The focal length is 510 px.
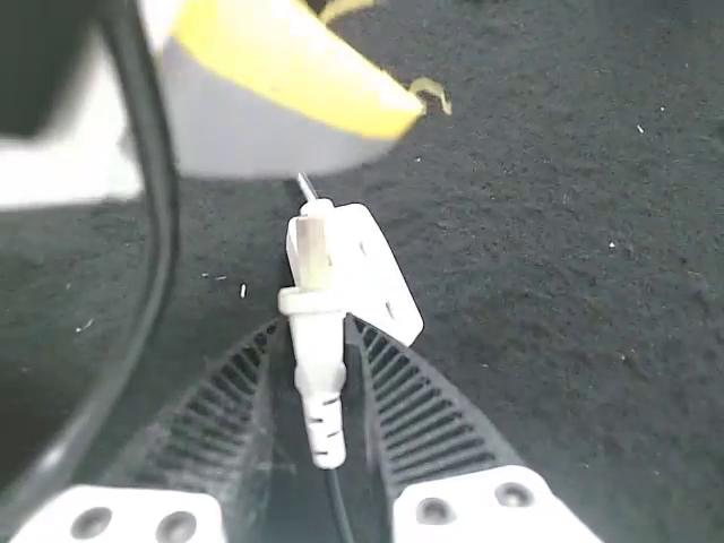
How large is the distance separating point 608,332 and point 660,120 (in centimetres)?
10.6

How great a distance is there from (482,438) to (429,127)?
143 millimetres

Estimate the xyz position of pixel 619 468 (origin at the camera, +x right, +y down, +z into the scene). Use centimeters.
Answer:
(8.3, 6.5, 16.3)

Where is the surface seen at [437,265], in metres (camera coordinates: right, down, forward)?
(0.029, 0.000, 0.181)

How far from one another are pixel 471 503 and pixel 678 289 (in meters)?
0.158

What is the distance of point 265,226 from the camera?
0.177 meters

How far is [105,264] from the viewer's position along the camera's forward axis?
16.4cm

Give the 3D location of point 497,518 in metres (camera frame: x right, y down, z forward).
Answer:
(0.020, 0.036, 0.073)

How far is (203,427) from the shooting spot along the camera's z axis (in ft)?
0.299

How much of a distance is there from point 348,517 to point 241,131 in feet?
0.365

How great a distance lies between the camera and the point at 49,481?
5.44 inches

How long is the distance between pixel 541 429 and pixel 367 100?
4.86 inches

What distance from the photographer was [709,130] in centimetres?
22.7

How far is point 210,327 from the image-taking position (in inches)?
6.35

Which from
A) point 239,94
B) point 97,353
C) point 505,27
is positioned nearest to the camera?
point 239,94

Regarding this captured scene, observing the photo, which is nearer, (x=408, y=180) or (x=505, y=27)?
(x=408, y=180)

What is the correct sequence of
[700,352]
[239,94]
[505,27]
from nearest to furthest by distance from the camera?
1. [239,94]
2. [700,352]
3. [505,27]

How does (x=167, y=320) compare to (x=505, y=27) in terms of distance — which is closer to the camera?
(x=167, y=320)

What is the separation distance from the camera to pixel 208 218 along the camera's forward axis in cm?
17.5

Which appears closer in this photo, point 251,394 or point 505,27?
point 251,394

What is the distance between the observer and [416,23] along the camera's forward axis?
0.223 m

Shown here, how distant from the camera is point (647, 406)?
17.2 cm
